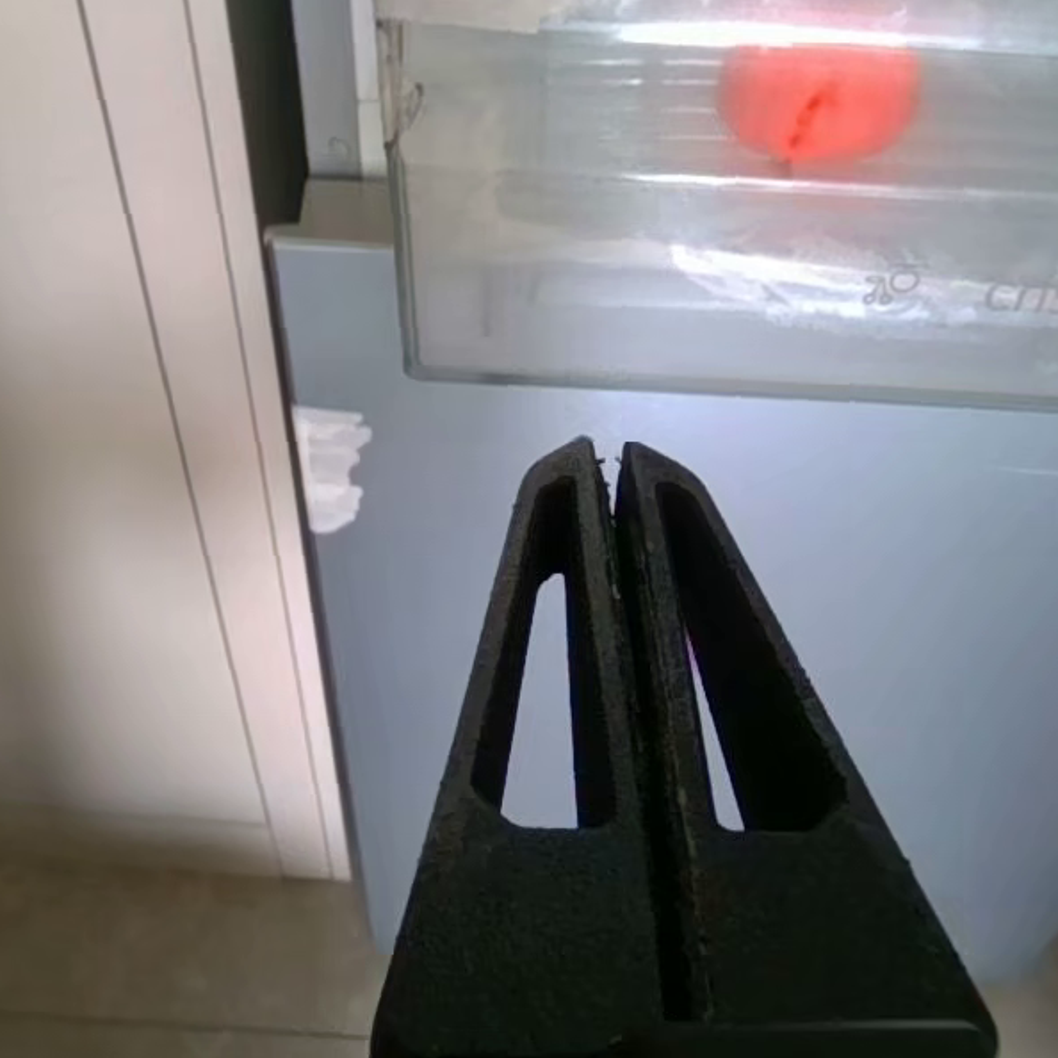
Before the grasp: does the tangerine near [818, 100] fit within a 17 millimetres grip aperture? Return a boolean.
False
what is distance of the tangerine near [818, 100] to the camera
I need it in millimetres. Roughly is fine. Answer in a sentence.
Along the camera's viewing axis, the tangerine near [818, 100] is 317 millimetres out.
